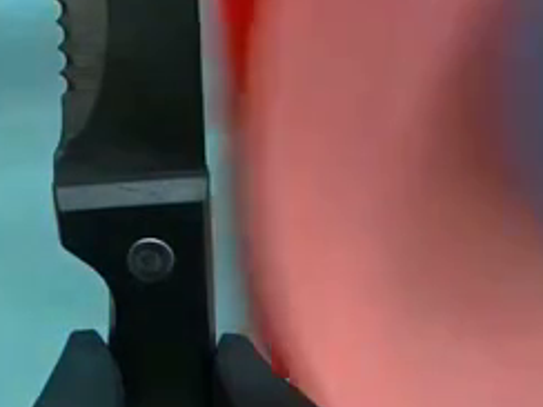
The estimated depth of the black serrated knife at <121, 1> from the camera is 3.5 inches.
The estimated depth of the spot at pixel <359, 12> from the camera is 6.8 inches.
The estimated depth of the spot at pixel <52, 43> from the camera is 5.9 inches.
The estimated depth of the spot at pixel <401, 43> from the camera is 7.1 inches.
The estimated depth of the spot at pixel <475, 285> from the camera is 8.3 inches.
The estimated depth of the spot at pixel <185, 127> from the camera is 3.7 inches.
